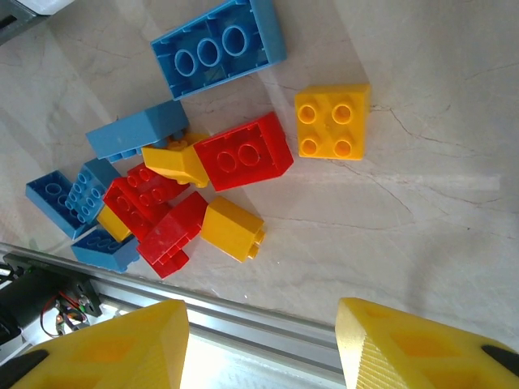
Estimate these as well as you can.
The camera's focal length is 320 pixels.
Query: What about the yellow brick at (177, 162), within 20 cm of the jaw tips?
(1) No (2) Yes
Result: 2
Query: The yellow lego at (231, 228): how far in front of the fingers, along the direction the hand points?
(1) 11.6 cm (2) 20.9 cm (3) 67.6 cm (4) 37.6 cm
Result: 1
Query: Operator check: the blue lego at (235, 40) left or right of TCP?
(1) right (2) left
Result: 2
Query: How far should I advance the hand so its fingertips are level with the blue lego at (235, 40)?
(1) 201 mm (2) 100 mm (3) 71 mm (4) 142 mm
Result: 2
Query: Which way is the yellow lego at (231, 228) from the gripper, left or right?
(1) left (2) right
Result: 1
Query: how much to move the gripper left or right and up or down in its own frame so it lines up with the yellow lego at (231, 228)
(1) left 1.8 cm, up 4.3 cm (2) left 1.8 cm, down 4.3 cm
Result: 2
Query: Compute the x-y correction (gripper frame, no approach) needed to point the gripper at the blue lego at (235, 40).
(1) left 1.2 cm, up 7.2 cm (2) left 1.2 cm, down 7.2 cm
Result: 1
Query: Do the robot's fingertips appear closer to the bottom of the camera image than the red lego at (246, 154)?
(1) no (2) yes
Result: 2
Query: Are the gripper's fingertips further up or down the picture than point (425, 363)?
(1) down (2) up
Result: 2
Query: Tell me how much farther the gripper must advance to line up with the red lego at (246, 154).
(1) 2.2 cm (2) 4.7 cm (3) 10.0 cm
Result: 3
